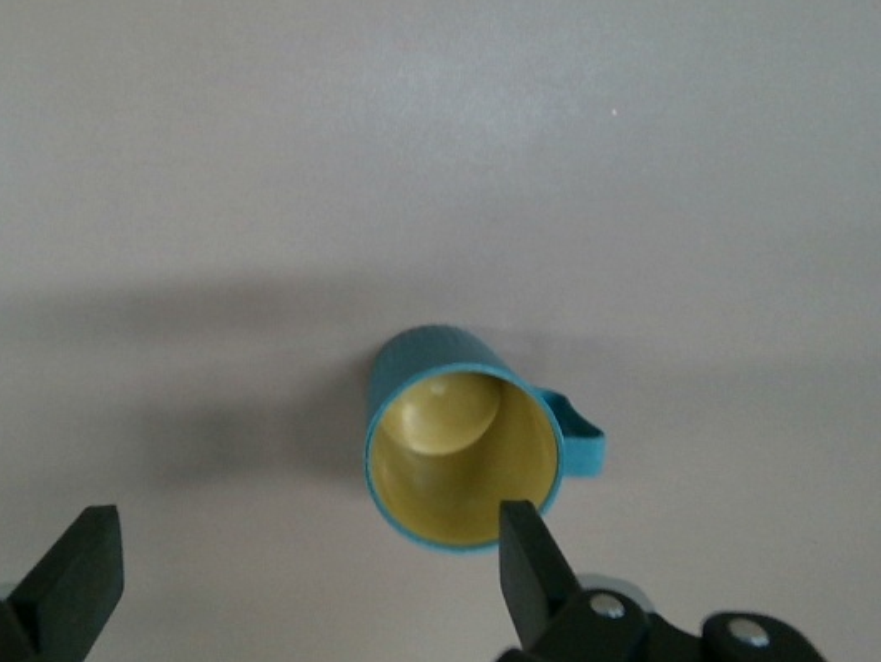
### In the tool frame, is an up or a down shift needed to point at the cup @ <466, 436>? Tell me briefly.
Go down.

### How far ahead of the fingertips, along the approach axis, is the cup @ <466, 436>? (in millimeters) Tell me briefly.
184 millimetres or so.

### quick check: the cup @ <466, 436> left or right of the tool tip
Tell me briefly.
That's right.

